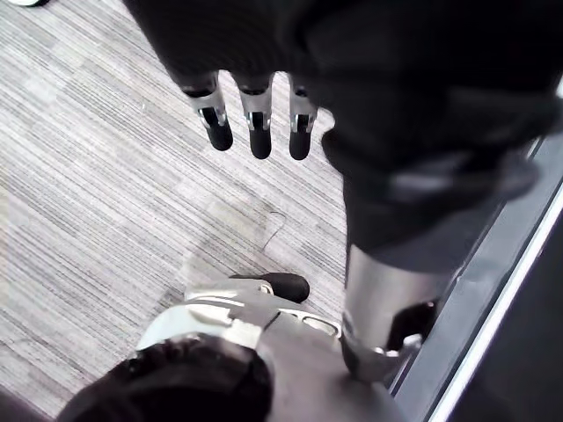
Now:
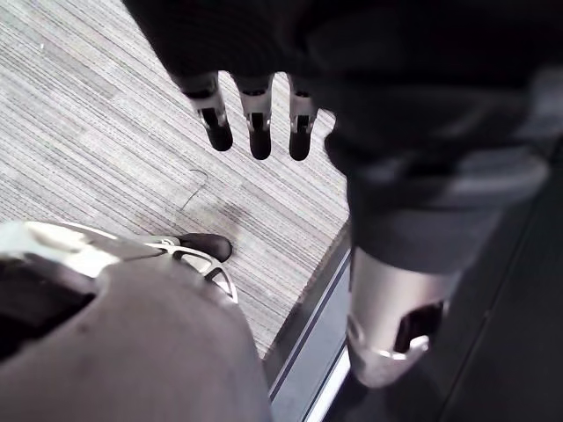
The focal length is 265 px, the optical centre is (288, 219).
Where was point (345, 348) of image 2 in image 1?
[436, 404]
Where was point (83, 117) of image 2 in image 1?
[179, 168]
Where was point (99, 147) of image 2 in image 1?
[193, 194]
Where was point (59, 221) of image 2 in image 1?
[162, 264]
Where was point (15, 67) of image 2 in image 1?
[122, 126]
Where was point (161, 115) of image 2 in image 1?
[244, 163]
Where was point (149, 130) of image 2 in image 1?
[234, 177]
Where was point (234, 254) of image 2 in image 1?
[311, 294]
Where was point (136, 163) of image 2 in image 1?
[223, 207]
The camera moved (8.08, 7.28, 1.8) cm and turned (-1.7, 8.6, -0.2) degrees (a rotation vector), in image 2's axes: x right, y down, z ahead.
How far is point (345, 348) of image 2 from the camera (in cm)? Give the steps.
Match in image 1: (436, 404)
Lens distortion: small
Corrected for the turn = (436, 404) rotated by (1.7, -8.6, 0.2) degrees = (385, 381)
Shift in x = 385 - 345 = 40 px
Pixels from centre = 385 - 288 = 97 px
Depth = (focal length × move right - pixels from centre × move ahead) / shift = (265 × 8.08 - 97 × 1.8) / 40 = (2141.2 - 174.6) / 40 = 1966.6 / 40 = 49.2 cm
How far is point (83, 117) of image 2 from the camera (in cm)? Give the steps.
Match in image 1: (179, 168)
Lens distortion: small
Corrected for the turn = (179, 168) rotated by (1.7, -8.6, 0.2) degrees = (128, 155)
Shift in x = 128 - 83 = 45 px
Pixels from centre = 128 - 288 = -160 px
Depth = (focal length × move right - pixels from centre × move ahead) / shift = (265 × 8.08 - (-160) × 1.8) / 45 = (2141.2 - (-288)) / 45 = 2429.2 / 45 = 54.0 cm
